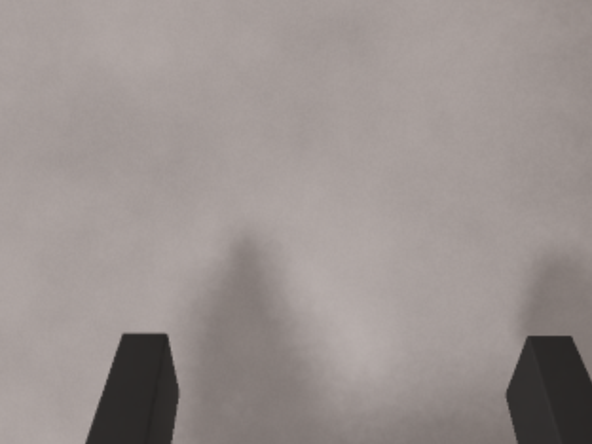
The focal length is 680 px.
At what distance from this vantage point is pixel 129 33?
20.2cm

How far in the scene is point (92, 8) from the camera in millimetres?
204

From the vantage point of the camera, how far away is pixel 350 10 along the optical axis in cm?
19.1

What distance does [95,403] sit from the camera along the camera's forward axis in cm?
20.8

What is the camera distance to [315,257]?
7.70 inches

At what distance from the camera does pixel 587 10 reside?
181mm

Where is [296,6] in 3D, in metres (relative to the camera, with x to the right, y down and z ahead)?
(0.000, -0.063, 0.194)

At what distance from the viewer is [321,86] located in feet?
0.635

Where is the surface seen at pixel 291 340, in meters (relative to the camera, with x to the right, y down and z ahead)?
(-0.001, 0.034, 0.198)

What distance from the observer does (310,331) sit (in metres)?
0.197

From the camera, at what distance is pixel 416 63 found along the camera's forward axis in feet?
0.619

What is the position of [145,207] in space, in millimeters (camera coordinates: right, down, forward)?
(-45, -4, 203)
